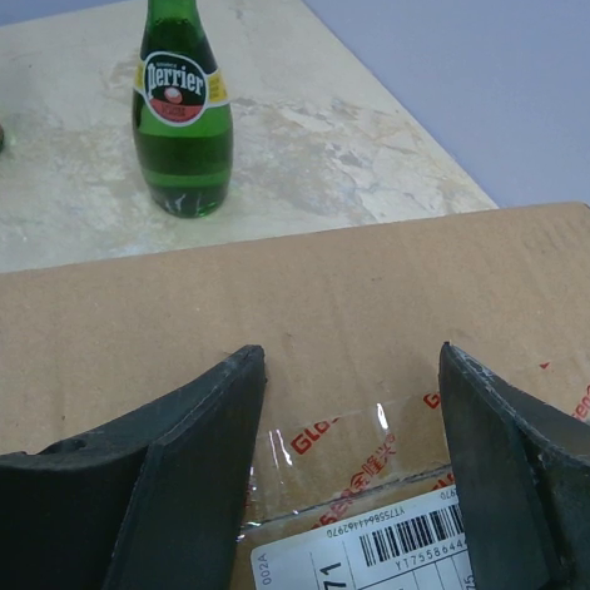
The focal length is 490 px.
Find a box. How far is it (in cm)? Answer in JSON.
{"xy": [55, 351], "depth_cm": 13.7}
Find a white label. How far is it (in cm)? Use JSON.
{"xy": [406, 545], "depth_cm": 13.0}
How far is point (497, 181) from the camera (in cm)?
45.8
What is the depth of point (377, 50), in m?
0.501
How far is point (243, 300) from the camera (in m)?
0.157
